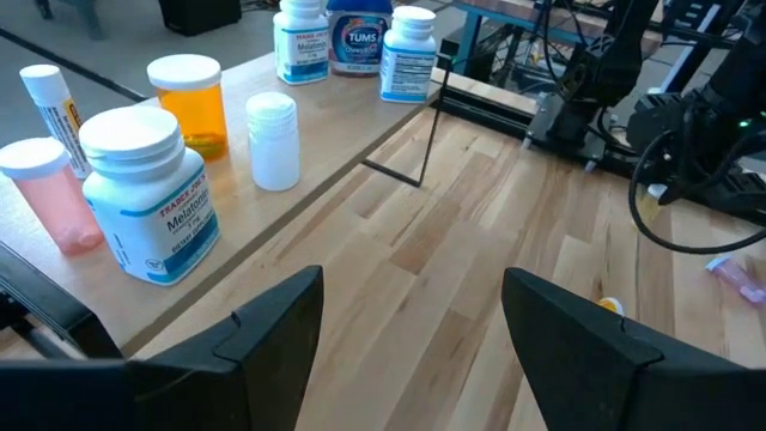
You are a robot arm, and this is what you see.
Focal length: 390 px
### hmm, the white jar at [145, 187]... left of my hand or right? Reply in plain English.
Relative to the gripper, the white jar at [145, 187] is on the left.

### How far must you still advance to be level with the small white bottle at [408, 40]? Reply in plain English.
The axial distance from the jaws to the small white bottle at [408, 40] is 0.305 m.

### Robot self-check: advance 0.1 m in gripper direction; still short of the pink bottle at [36, 165]?
no

